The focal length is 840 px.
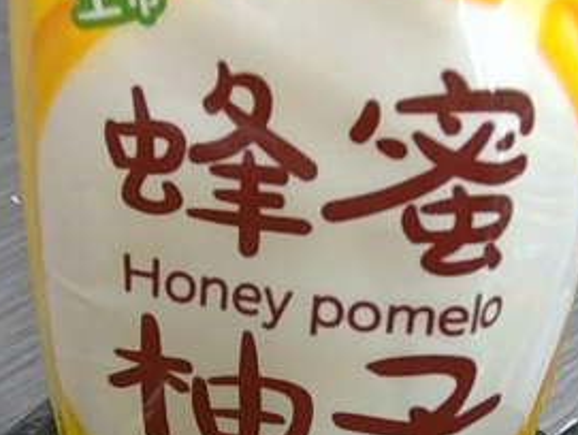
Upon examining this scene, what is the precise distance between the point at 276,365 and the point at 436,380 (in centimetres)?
1.5

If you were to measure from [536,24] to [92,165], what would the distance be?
0.039 meters

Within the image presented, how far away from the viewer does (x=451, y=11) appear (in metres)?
0.066

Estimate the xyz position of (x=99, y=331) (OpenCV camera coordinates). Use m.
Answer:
(-0.018, 0.011, 0.080)

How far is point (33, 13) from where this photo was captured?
0.075 metres

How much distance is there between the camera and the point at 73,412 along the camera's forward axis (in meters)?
0.087

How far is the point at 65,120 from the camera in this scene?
0.075 meters

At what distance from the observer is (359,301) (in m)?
0.072

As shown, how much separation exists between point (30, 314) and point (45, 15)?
0.727 ft

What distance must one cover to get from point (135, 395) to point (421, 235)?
1.27 inches

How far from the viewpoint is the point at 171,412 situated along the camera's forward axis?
0.080 meters

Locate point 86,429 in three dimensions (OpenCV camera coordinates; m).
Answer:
(-0.021, 0.022, 0.086)

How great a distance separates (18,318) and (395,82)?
9.31 inches

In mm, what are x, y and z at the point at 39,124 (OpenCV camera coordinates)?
(-22, -8, 77)

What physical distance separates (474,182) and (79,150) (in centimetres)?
3.4

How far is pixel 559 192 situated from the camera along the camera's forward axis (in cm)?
7.4

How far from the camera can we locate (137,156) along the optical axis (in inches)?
2.85

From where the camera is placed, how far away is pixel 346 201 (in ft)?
0.228
